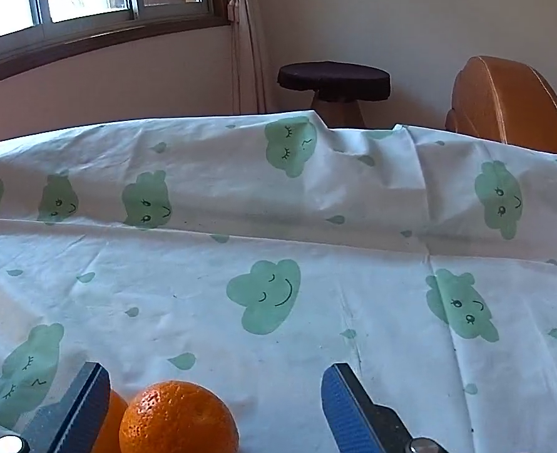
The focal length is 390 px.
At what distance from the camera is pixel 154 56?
158.9 centimetres

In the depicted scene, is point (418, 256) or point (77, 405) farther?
point (418, 256)

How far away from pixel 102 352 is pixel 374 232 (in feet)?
0.652

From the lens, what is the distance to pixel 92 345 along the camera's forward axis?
186 mm

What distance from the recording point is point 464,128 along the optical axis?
1484mm

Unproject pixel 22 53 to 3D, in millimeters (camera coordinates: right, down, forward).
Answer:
(-840, -632, 1010)

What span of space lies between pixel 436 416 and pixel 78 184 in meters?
0.316

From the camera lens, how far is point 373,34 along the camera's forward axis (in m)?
2.059

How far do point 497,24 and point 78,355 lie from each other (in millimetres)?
2430

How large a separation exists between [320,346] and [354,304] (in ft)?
0.129

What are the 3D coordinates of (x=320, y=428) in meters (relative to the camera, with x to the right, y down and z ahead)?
(0.021, 0.088, 0.153)

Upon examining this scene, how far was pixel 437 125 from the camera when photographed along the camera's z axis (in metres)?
2.181

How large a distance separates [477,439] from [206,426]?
12.5 cm

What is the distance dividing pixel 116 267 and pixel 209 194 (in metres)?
0.090

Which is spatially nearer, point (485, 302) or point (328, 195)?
point (485, 302)

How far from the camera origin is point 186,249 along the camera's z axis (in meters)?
0.268

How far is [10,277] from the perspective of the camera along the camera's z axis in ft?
0.758

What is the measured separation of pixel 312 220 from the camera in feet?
0.918

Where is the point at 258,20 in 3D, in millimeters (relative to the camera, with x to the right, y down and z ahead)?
(-74, -1219, 2048)

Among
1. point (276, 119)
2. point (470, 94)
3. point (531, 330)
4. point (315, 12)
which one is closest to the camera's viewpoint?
point (531, 330)

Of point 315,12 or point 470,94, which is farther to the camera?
point 315,12

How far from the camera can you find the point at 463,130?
4.920ft

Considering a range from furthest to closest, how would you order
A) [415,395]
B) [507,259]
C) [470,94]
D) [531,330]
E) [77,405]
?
[470,94], [507,259], [531,330], [415,395], [77,405]
